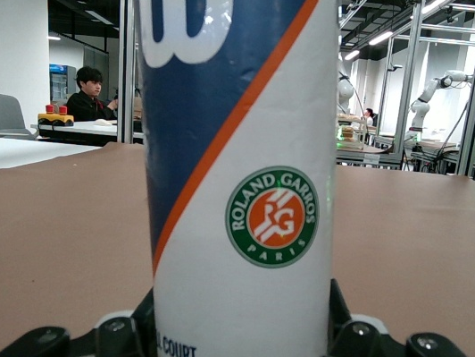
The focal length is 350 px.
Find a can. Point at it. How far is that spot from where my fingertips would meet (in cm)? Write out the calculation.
Where the fingertips would meet: at (248, 305), depth ~ 16.4 cm
Can: at (237, 31), depth ~ 8.7 cm
Forward = object depth - fingertip depth = 8.7 - 16.4 = -7.7 cm
Right of the fingertips ~ 0.2 cm
Down from the fingertips ~ -9.8 cm
Total distance = sqrt(forward**2 + right**2 + down**2) = sqrt((-7.7)**2 + 0.2**2 + (-9.8)**2) = 12.5 cm
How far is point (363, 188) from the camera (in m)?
0.82
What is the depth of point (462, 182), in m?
1.04
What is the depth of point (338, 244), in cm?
43.4
